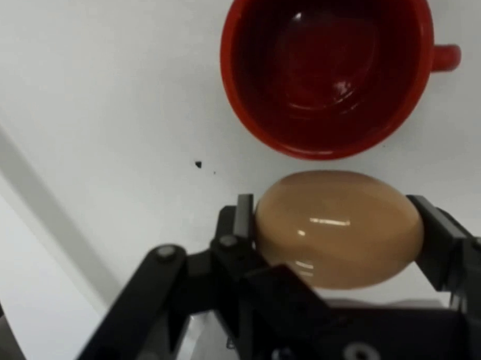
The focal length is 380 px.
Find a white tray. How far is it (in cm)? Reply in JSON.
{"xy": [74, 90], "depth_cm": 27.5}
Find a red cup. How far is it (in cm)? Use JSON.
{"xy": [331, 54], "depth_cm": 23.0}
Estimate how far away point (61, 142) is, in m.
0.291
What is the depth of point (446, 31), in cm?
23.3
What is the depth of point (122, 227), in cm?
31.2
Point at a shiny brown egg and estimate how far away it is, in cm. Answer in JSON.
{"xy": [340, 225], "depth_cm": 14.2}
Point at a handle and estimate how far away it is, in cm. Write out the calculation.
Location: (446, 57)
Endpoints: (446, 45), (446, 71)
Apparent span = 71 - 45 = 26 px
Real span ≈ 1.2 cm
Depth = focal length * real span / apparent span = 380 * 1.2 / 26 = 17.5 cm
